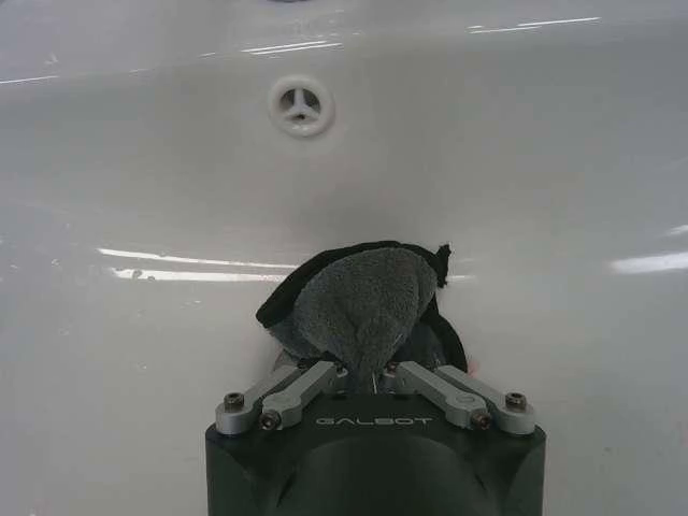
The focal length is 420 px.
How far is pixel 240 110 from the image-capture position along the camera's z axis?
0.654 feet

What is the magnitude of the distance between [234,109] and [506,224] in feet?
0.483

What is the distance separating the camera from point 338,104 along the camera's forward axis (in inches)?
7.62

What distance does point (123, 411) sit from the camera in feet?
0.770

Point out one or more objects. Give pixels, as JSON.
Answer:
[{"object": "dark grey folded towel", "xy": [360, 306]}]

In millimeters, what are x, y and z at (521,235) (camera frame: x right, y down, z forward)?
(95, -13, 215)

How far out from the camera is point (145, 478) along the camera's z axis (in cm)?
22.4

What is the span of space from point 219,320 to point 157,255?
0.179 feet

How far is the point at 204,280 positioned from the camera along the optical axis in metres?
0.244

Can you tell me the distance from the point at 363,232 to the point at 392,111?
0.062 meters

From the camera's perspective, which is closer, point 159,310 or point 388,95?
point 388,95

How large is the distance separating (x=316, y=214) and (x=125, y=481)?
0.178 metres

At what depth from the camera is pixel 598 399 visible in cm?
21.0

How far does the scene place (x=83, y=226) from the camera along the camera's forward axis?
0.776 feet

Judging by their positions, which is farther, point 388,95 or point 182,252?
point 182,252

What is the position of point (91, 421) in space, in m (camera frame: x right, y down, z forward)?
(-0.139, 0.091, 0.234)

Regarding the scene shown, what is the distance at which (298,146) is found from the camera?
0.206 m
